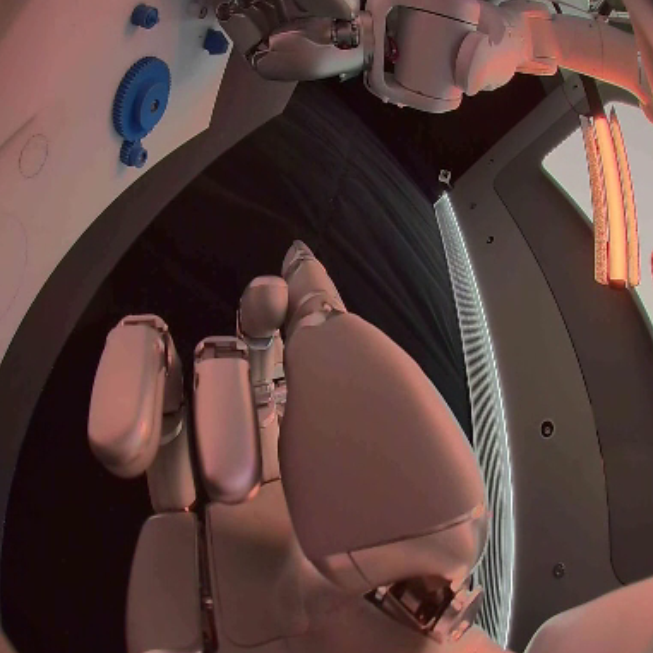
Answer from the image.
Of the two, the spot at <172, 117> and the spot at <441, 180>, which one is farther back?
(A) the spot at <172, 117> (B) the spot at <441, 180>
B
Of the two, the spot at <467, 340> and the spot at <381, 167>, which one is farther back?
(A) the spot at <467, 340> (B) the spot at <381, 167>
B
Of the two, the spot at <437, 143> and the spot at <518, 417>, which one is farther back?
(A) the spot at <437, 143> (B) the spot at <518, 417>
A
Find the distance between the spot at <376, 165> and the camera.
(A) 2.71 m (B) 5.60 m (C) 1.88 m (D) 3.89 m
C
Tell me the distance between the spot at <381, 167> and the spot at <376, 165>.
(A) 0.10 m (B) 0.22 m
A
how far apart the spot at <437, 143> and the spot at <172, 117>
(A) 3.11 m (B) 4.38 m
A
